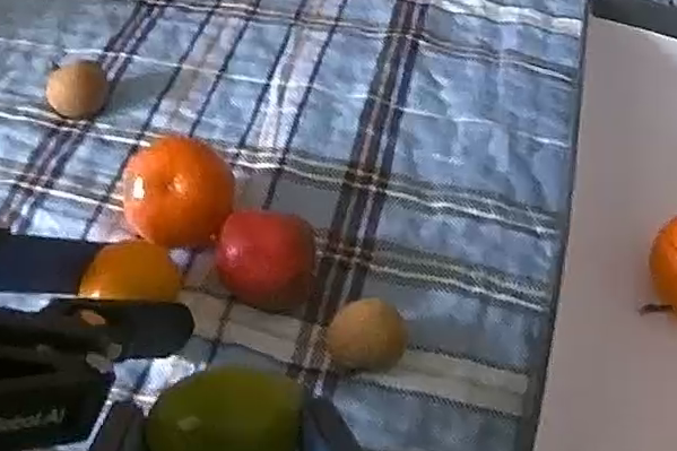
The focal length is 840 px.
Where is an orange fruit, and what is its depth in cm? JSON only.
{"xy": [180, 187], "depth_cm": 28.2}
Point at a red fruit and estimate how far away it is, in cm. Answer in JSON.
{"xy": [261, 252], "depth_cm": 26.3}
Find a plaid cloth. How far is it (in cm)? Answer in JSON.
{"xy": [369, 28], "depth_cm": 38.8}
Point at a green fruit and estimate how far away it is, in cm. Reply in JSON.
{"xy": [224, 426], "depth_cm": 13.2}
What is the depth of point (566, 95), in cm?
34.8
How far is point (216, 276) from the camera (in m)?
0.289
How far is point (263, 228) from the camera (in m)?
0.266
